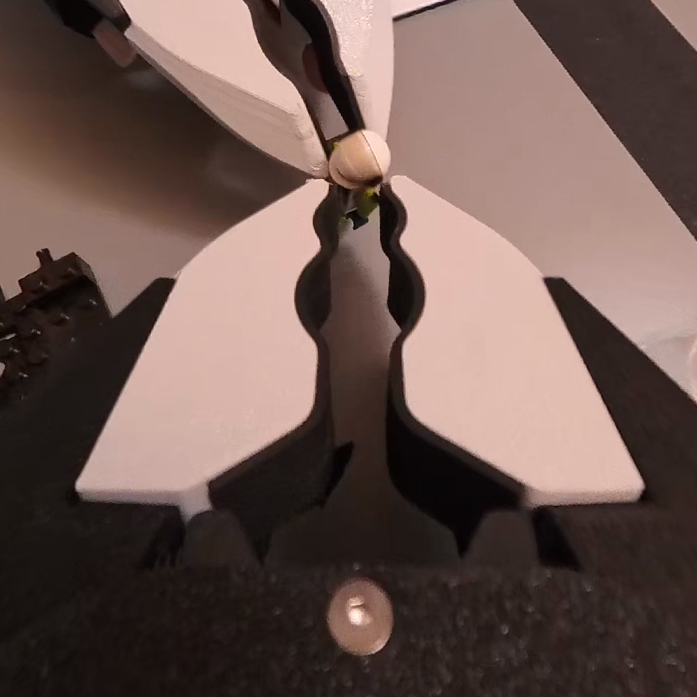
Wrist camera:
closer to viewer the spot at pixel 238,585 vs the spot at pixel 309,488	the spot at pixel 238,585
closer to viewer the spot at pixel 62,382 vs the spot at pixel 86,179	the spot at pixel 62,382
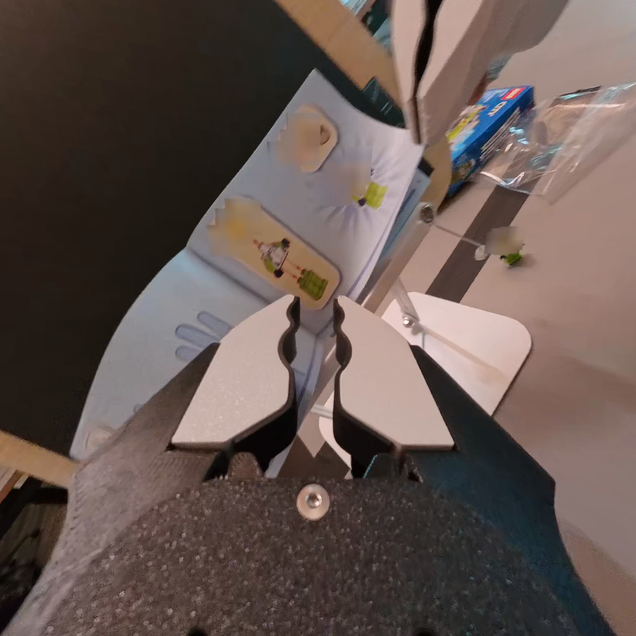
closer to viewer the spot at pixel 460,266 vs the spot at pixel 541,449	the spot at pixel 541,449
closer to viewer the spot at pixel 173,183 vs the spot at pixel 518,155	the spot at pixel 173,183
